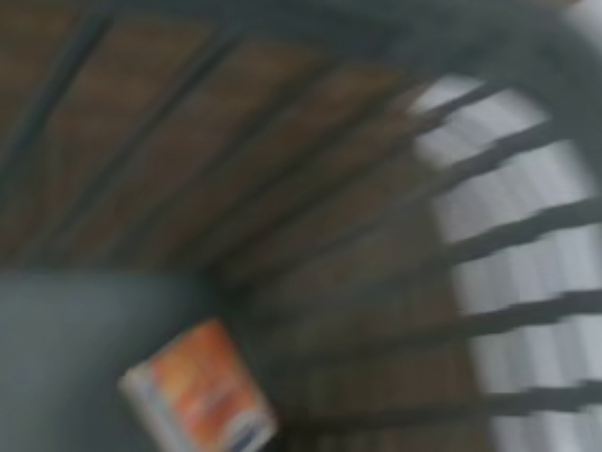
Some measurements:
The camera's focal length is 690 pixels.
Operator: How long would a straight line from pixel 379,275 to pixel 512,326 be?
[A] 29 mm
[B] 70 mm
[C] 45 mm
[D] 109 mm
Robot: B
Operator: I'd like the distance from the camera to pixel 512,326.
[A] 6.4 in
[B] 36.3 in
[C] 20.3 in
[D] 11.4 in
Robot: D
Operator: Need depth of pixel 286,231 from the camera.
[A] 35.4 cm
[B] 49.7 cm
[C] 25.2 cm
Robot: A
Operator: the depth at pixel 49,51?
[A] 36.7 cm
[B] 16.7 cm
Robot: B
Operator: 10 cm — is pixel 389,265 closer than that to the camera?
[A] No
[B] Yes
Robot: A
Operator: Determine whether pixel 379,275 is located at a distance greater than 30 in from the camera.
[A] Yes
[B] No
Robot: B
